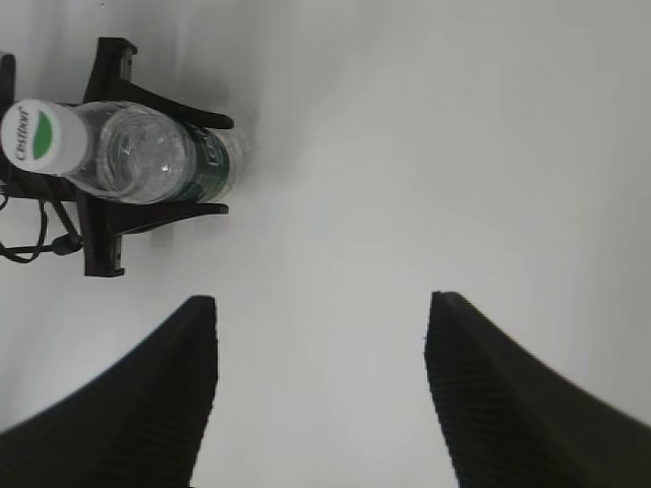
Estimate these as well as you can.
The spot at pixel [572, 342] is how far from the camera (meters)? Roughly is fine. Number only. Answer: 0.32
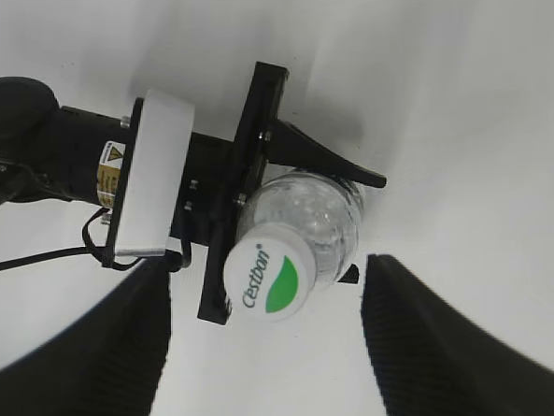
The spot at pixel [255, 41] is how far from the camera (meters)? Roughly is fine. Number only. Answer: 0.32
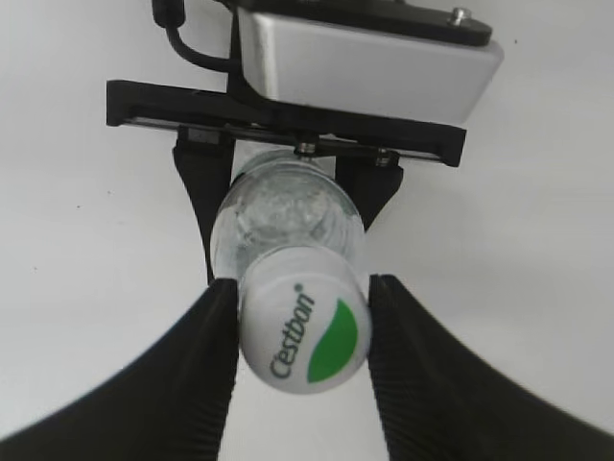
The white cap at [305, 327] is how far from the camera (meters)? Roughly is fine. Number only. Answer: 0.10
